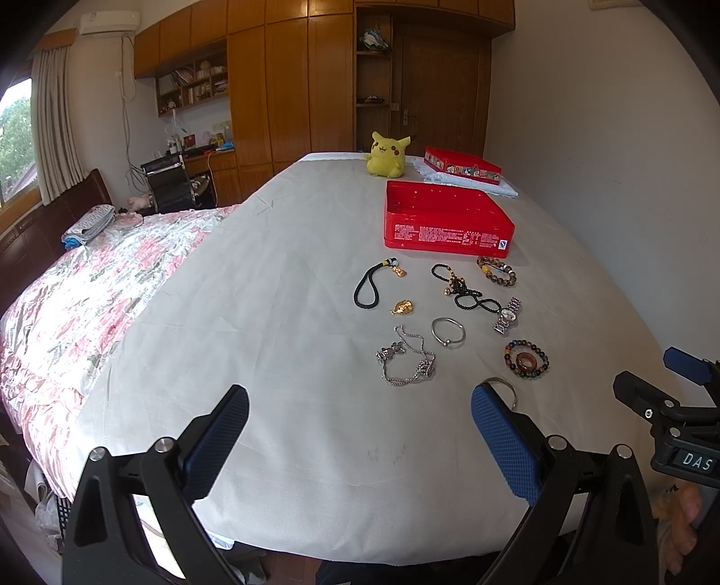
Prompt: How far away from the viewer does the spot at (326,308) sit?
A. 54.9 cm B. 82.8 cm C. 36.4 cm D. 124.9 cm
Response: C.

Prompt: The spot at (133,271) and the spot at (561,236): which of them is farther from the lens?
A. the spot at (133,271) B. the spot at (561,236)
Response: A.

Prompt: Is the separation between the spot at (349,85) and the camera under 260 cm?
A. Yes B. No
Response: A.

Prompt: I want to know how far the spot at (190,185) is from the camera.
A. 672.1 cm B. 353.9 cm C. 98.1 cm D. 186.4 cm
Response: D.

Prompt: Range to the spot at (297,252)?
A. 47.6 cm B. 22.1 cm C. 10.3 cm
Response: A.

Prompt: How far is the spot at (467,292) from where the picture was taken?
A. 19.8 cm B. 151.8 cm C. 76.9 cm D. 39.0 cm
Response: D.

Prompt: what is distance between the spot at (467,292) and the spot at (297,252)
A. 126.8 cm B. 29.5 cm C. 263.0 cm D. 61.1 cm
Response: B.

